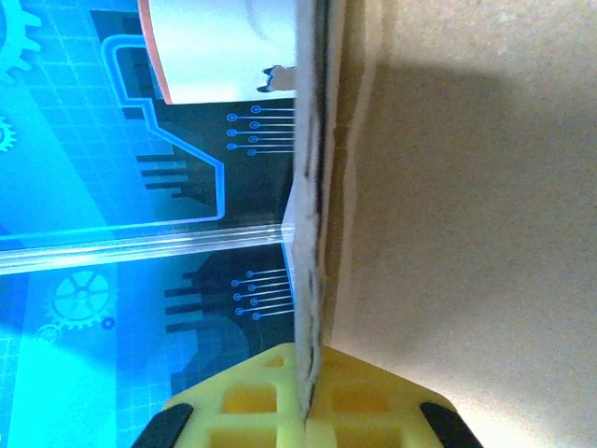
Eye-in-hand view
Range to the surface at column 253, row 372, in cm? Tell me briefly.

7.5 centimeters.

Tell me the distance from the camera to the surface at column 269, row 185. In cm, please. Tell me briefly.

Roughly 80.6 centimeters.

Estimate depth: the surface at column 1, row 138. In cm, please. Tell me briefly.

I'd say 55.7 centimeters.

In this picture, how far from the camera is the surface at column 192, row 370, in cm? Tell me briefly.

I'd estimate 80.7 centimeters.

